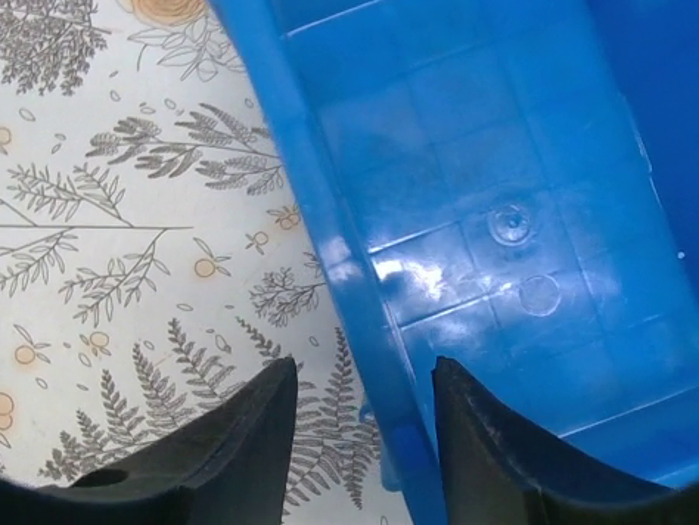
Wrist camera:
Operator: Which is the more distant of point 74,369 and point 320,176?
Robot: Point 74,369.
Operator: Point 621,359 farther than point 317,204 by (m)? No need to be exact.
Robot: 0.10 meters.
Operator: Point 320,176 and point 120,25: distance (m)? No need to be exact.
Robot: 0.18 meters.
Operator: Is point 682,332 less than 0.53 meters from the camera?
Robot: Yes.
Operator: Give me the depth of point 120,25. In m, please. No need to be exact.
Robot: 0.26 meters.
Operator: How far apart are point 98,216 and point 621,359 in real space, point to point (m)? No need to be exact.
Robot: 0.23 meters.
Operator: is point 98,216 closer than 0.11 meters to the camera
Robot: No.
